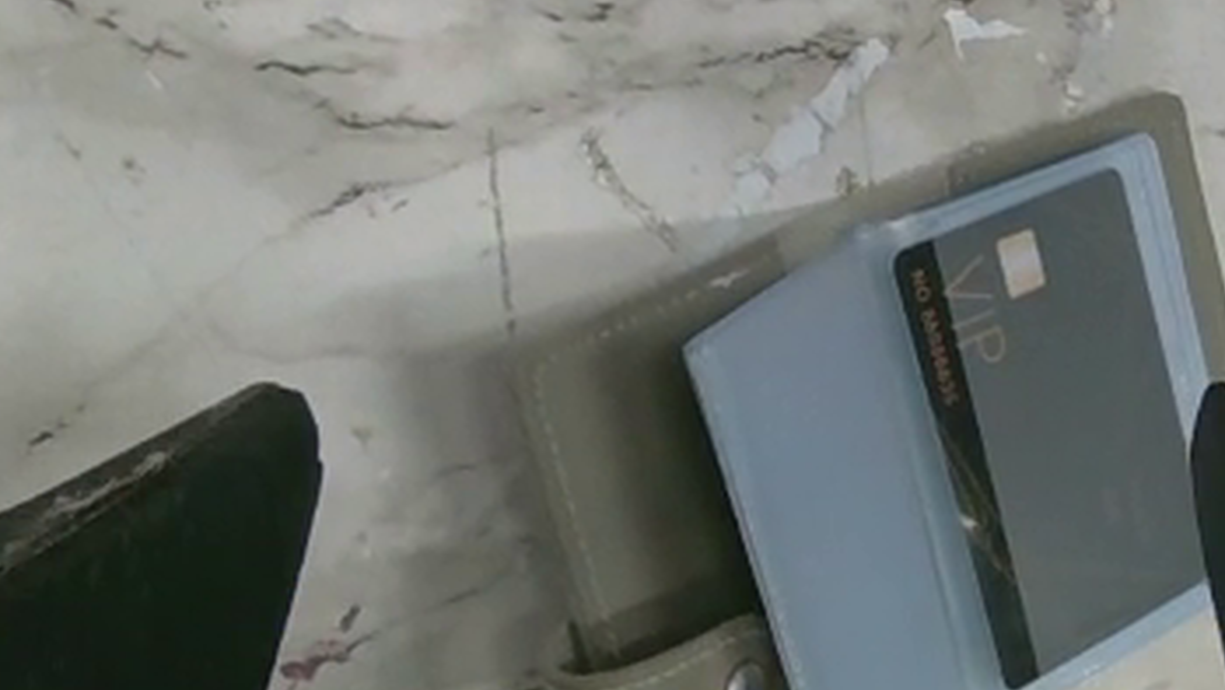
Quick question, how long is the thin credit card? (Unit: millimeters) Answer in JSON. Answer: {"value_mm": 84}
